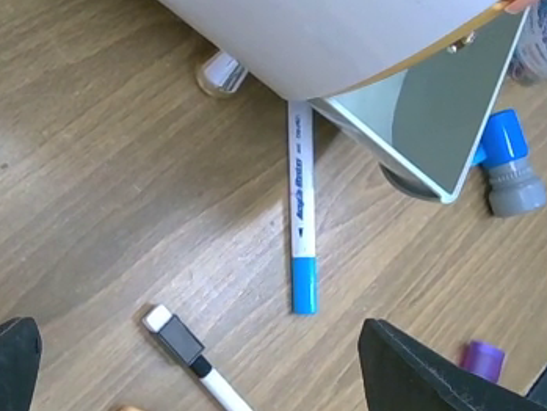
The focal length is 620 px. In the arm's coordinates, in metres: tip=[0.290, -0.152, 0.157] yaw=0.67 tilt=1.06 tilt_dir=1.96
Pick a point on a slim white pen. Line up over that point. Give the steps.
Slim white pen: pixel (162, 322)
Where the gripper would land: (70, 330)
Offset right in the image ≈ 0.040 m
Offset up in the image ≈ 0.004 m
Image right, in the arm's axes = (cos(yaw), sin(yaw)) = (cos(0.67), sin(0.67)) = (0.784, 0.621)
Image up, in the arm's axes = (-sin(yaw), cos(yaw)) = (-0.621, 0.784)
Move = offset right × image right + offset up × image up = 0.040 × (0.784, 0.621) + 0.004 × (-0.621, 0.784) = (0.029, 0.028) m
Goal = tip + move = (0.290, -0.152) + (0.029, 0.028) = (0.319, -0.124) m
Distance to move = √(0.029² + 0.028²) = 0.040 m
Lined up to begin with (within 0.02 m)? 0.040 ≥ 0.02, so no
